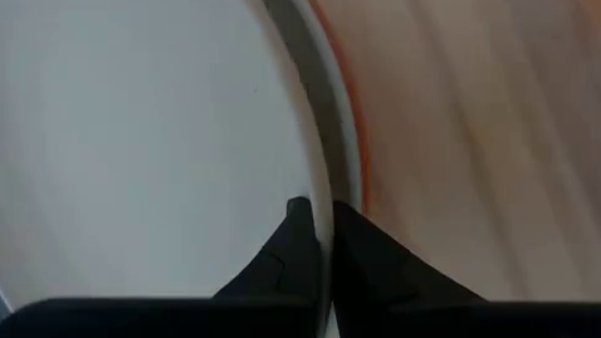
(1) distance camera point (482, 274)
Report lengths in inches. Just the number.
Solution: 4.8
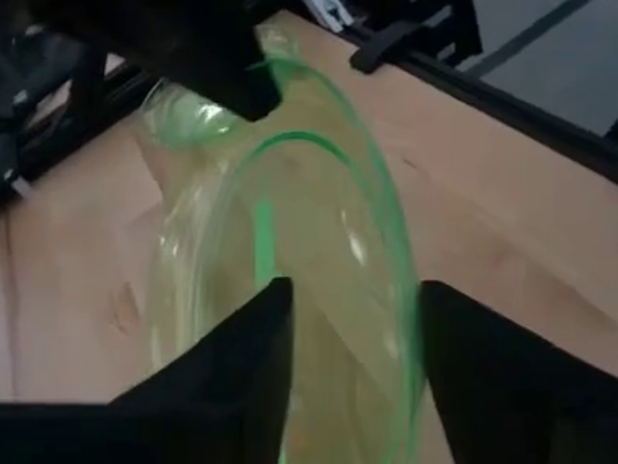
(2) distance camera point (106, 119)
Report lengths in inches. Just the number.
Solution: 20.2
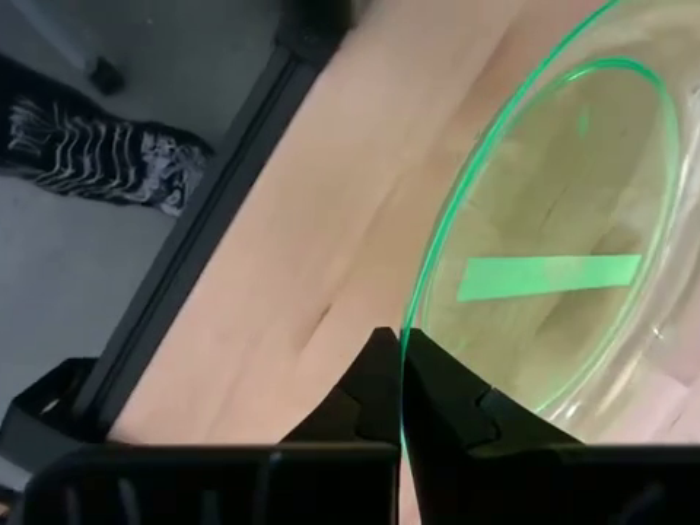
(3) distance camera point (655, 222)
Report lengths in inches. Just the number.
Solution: 8.8
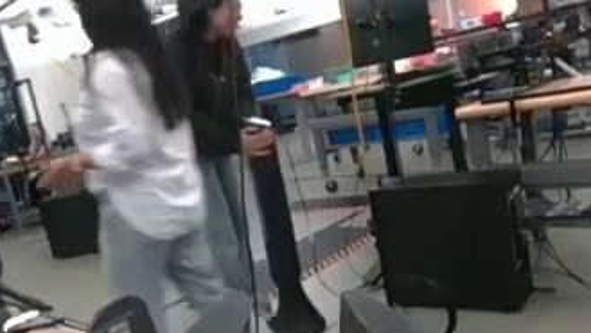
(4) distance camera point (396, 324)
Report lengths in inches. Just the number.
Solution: 3.5
